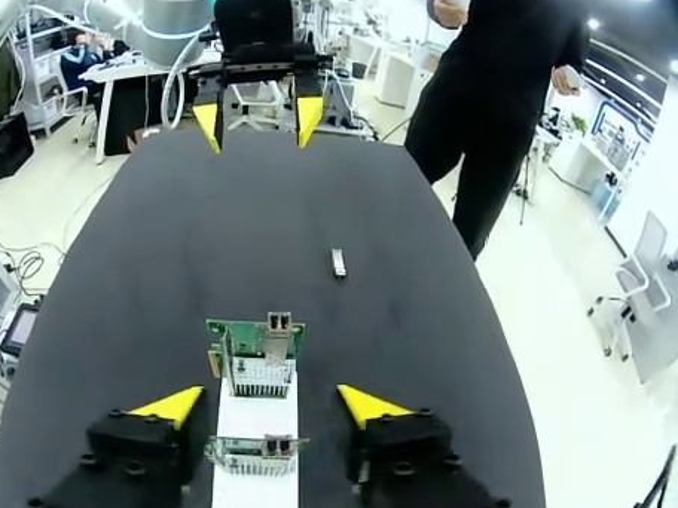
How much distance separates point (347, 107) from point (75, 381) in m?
2.60

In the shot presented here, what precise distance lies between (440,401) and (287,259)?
0.28 metres

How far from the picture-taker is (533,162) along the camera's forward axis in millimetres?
2646

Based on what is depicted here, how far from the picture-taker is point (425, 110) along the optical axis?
39.60 inches

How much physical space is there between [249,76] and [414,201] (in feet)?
1.38

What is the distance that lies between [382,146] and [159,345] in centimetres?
68.2

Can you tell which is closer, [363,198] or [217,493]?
[217,493]

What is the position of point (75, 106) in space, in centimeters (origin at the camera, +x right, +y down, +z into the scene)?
(-222.6, -141.5, 181.9)

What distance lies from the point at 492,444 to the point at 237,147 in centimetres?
71.4

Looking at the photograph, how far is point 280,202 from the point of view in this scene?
20.80 inches

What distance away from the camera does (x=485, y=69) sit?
0.77 meters

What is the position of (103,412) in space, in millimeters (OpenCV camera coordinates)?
(-242, 167, 230)

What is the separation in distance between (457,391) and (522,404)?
110 millimetres

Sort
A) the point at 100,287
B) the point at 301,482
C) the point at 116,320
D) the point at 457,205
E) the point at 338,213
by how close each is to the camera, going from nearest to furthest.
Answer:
1. the point at 301,482
2. the point at 116,320
3. the point at 100,287
4. the point at 338,213
5. the point at 457,205

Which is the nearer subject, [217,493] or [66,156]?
[217,493]

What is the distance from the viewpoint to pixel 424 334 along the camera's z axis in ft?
1.27

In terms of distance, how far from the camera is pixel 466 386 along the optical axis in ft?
1.12

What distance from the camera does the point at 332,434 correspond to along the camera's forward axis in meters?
0.28

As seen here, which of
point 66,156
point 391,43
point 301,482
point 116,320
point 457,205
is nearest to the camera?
point 301,482

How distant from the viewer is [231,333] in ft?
0.64

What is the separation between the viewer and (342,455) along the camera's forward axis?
0.26 m

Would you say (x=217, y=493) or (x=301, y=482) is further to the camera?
(x=301, y=482)

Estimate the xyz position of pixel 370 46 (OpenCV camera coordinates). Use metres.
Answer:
(0.674, -3.373, 4.319)
